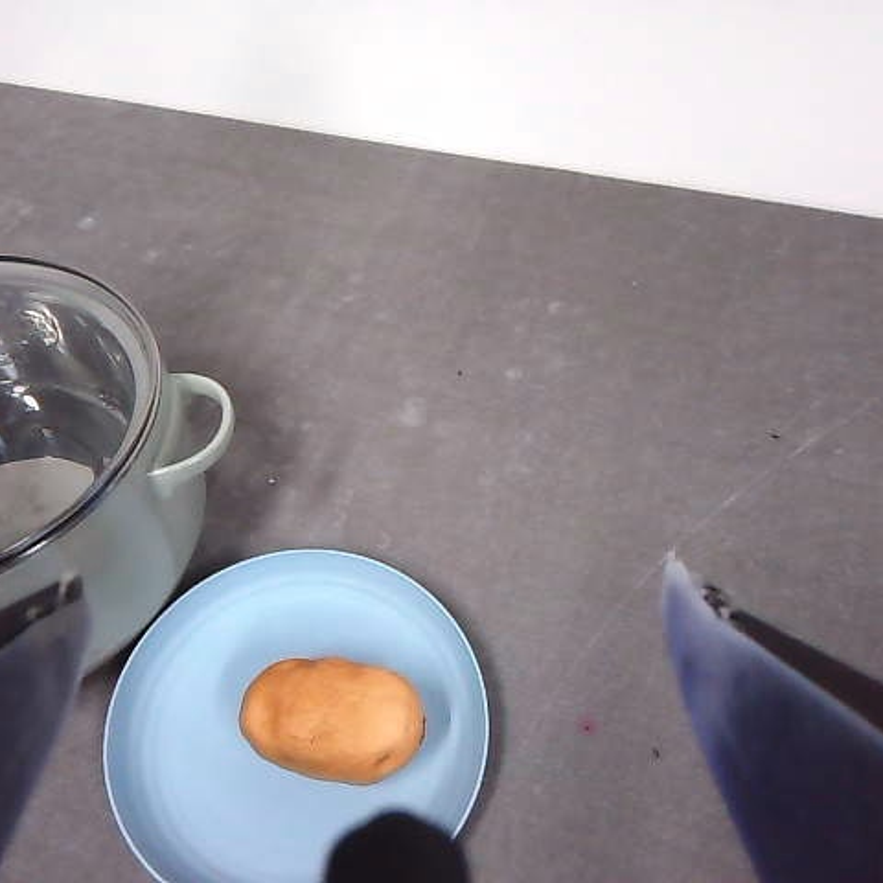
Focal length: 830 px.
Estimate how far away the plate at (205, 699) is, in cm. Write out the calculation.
Actual span ≈ 20.1 cm
Edge pixels: (107, 716), (488, 716)
Apparent span = 488 - 107 = 381 px
Depth = focal length · actual span / apparent span = 830 · 20.1 / 381 = 43.8 cm
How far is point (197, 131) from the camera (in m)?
0.845
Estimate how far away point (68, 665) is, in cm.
11.8
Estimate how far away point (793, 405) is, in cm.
59.5
